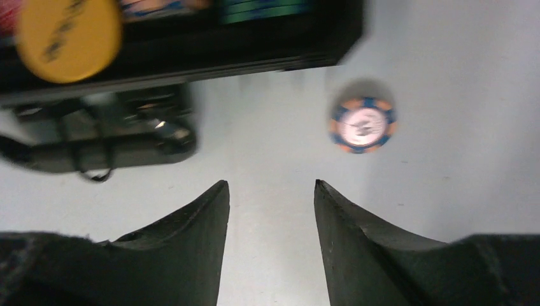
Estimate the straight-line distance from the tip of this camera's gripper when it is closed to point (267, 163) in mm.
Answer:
48

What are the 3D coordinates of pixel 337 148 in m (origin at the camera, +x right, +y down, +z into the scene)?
(0.045, -0.004, 0.188)

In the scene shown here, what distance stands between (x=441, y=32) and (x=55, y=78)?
199 mm

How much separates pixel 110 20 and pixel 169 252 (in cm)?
11.2

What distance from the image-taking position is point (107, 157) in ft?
0.560

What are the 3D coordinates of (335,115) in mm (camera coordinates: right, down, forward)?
(41, -25, 177)

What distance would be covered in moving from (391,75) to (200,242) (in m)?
0.143

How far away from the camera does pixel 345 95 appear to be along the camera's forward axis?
0.560ft

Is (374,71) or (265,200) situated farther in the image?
(265,200)

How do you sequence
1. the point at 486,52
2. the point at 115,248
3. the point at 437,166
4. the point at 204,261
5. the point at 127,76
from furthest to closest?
the point at 437,166
the point at 486,52
the point at 127,76
the point at 204,261
the point at 115,248

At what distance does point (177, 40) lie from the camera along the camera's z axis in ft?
0.406

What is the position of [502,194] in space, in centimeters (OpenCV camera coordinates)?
(16.7, 2.9, 19.7)

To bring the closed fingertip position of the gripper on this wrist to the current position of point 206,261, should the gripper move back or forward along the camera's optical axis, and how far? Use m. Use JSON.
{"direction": "back", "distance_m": 0.055}

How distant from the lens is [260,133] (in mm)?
185

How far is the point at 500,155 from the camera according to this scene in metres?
0.184

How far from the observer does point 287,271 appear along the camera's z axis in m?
0.245

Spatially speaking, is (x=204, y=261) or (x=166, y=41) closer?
(x=204, y=261)

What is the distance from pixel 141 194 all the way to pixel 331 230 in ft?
0.544

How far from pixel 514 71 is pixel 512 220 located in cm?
11.7

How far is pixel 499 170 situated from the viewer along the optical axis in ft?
0.618

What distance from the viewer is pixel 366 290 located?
6.7cm

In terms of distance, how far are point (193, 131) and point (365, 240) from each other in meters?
0.122

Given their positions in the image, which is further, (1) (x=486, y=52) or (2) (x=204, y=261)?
(1) (x=486, y=52)

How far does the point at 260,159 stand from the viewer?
194mm

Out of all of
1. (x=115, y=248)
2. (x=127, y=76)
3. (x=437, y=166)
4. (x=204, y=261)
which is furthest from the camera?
(x=437, y=166)

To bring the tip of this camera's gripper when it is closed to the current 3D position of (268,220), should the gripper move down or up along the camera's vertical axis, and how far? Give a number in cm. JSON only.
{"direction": "down", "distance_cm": 3.6}

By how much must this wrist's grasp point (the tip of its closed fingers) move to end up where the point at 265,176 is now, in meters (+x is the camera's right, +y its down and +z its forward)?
(-0.005, -0.001, 0.052)
